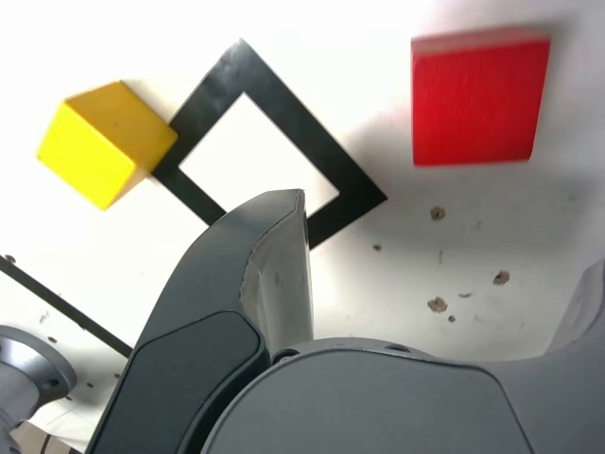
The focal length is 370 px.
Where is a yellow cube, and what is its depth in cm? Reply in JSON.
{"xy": [105, 142], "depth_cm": 16.2}
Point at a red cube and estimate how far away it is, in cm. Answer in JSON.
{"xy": [480, 98], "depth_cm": 12.4}
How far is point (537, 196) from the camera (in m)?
0.17
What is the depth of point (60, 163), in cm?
17.4
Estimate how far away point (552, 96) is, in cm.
15.1
